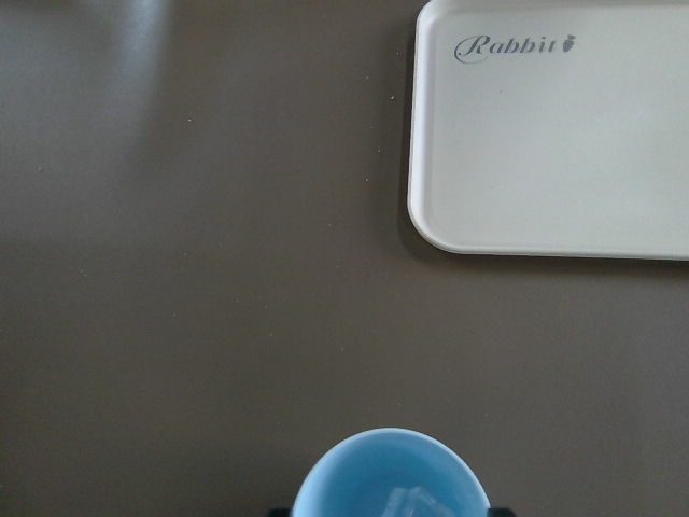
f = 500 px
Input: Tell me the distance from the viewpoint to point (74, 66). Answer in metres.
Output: 0.421
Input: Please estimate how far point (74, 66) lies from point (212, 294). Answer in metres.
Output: 0.255
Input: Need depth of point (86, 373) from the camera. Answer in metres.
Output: 0.312
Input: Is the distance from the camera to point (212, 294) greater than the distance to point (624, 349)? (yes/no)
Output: Yes.
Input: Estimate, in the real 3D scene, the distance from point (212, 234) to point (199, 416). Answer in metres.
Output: 0.119
